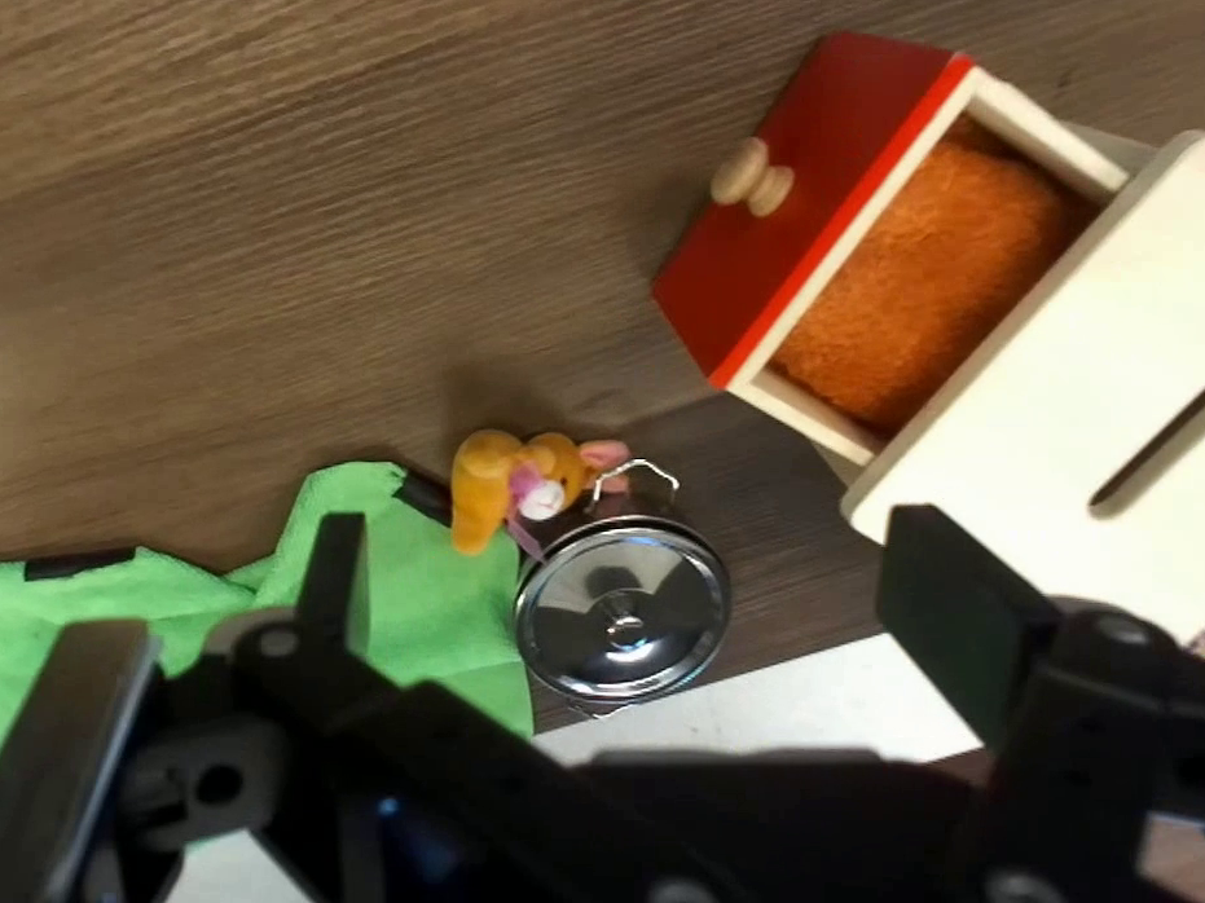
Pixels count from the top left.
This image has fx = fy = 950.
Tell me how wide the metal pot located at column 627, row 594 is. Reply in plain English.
I'd estimate 92 mm.
